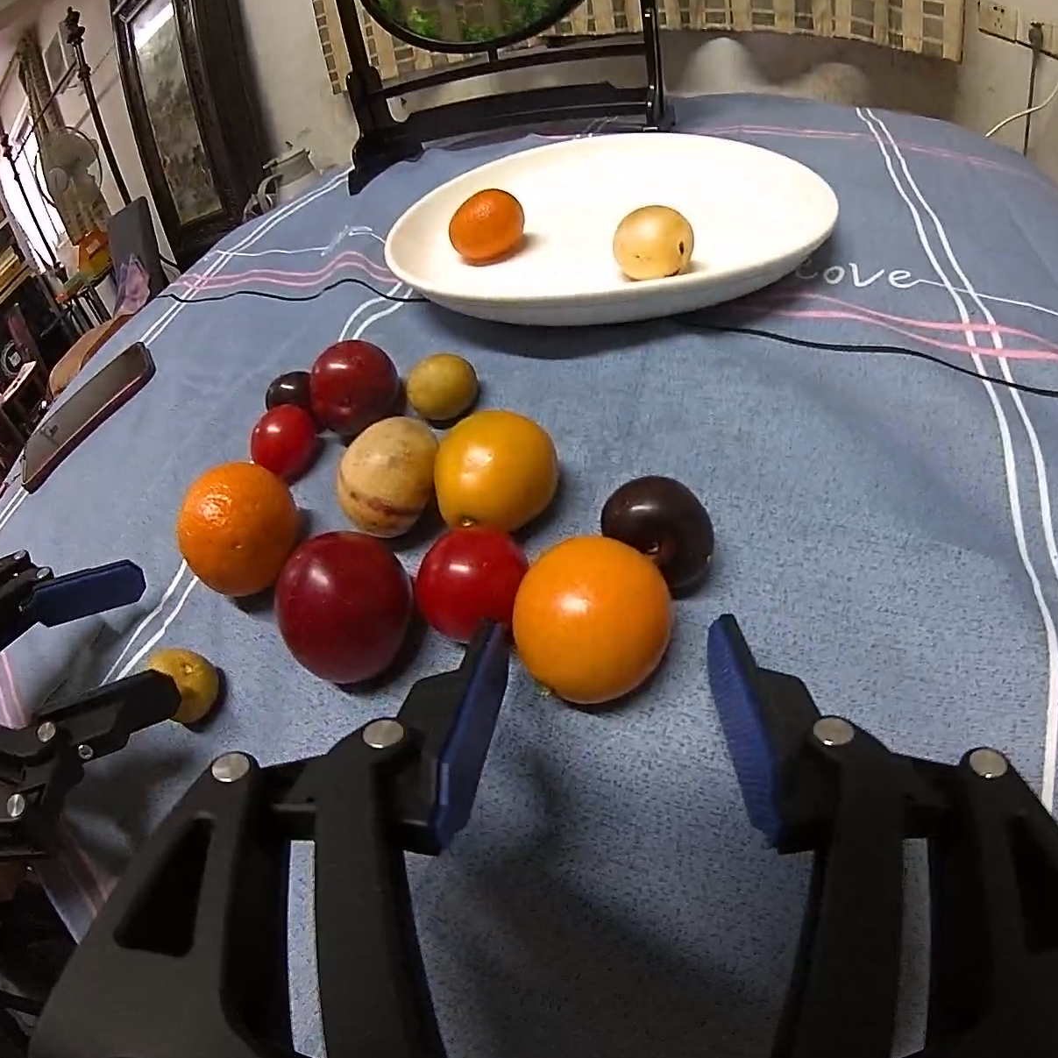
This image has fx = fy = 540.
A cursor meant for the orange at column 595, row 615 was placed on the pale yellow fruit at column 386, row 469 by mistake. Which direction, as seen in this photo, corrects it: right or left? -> right
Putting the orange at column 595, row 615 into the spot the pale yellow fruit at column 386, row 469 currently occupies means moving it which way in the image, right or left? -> left
